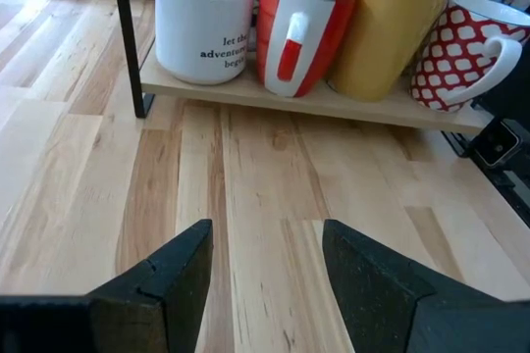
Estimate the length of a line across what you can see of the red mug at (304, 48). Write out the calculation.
Actual size ≈ 8.0 cm
Endpoints: (257, 48), (337, 48)
Apparent size = 337 - 257 = 80 px
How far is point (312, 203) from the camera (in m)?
0.309
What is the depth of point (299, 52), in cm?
28.0
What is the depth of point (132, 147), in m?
0.326
